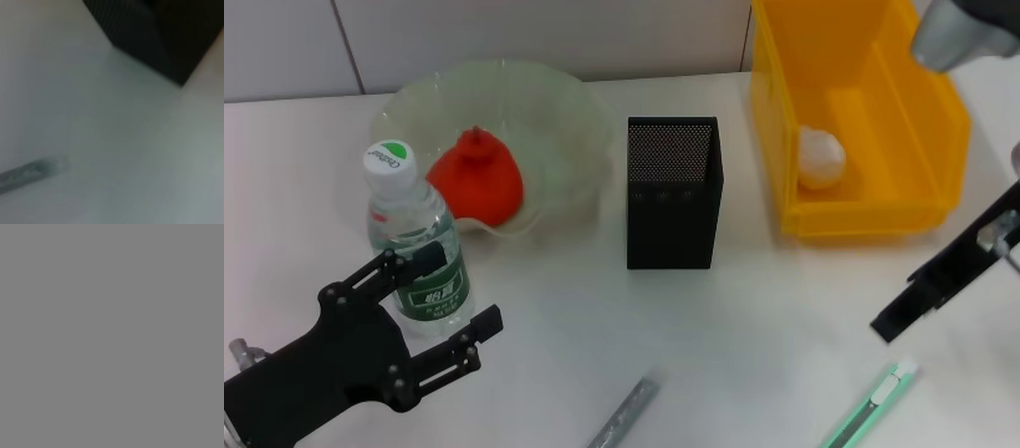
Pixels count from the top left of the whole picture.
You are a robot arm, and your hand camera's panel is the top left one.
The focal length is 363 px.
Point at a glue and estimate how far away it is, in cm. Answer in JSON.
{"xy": [3, 181], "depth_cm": 29.5}
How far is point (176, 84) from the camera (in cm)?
28.6
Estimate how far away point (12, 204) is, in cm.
30.1
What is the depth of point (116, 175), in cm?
28.6
